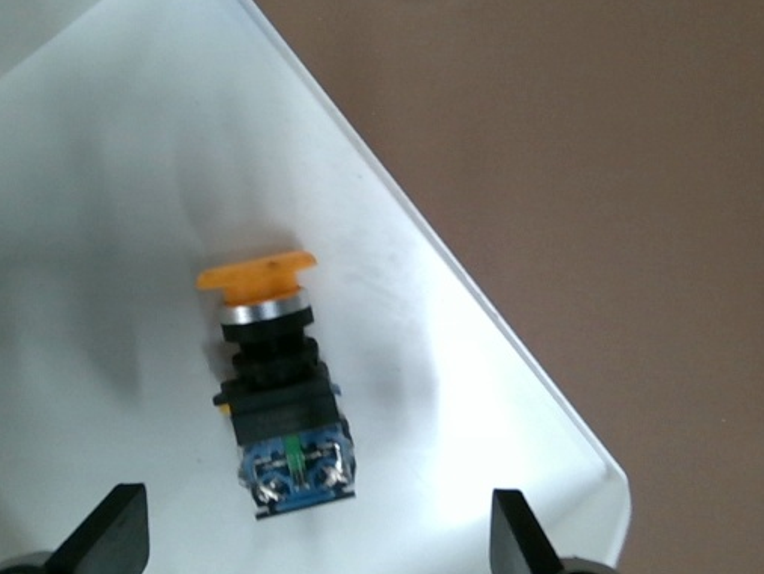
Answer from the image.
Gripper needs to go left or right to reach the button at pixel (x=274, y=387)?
Left

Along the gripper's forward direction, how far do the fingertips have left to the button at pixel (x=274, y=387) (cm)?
Around 2.7 cm

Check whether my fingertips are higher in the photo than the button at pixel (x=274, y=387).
No

